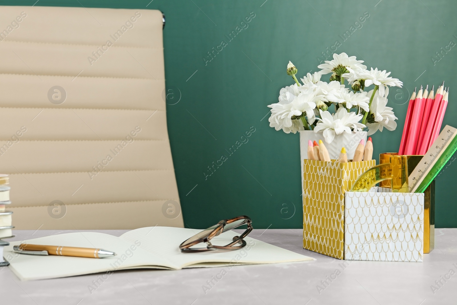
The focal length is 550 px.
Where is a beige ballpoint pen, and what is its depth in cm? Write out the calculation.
Location: (61, 251)
Edge pixels: (12, 248), (115, 253)
Span in the image = √((115 − 12)² + (253 − 248)²) = 103 px
Actual span ≈ 12.7 cm
Distance from the camera = focal length × actual span / span in the image = 550 × 12.7 / 103 = 67.8 cm
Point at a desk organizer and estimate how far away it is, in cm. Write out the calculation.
Location: (358, 215)
Edge pixels: (304, 190), (422, 245)
Span in the image = √((422 − 304)² + (245 − 190)²) = 130 px
Actual span ≈ 16.4 cm
Distance from the camera = focal length × actual span / span in the image = 550 × 16.4 / 130 = 69.4 cm
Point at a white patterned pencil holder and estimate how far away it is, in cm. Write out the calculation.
Location: (383, 226)
Edge pixels: (345, 221), (422, 230)
Span in the image = √((422 − 345)² + (230 − 221)²) = 78 px
Actual span ≈ 9.7 cm
Distance from the camera = focal length × actual span / span in the image = 550 × 9.7 / 78 = 68.4 cm
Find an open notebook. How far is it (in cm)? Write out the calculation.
Location: (140, 253)
Edge pixels: (6, 258), (312, 258)
Span in the image = 312 − 6 = 306 px
Actual span ≈ 38.0 cm
Distance from the camera = focal length × actual span / span in the image = 550 × 38.0 / 306 = 68.3 cm
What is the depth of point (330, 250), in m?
0.70
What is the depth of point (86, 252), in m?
0.67
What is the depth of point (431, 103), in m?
0.76
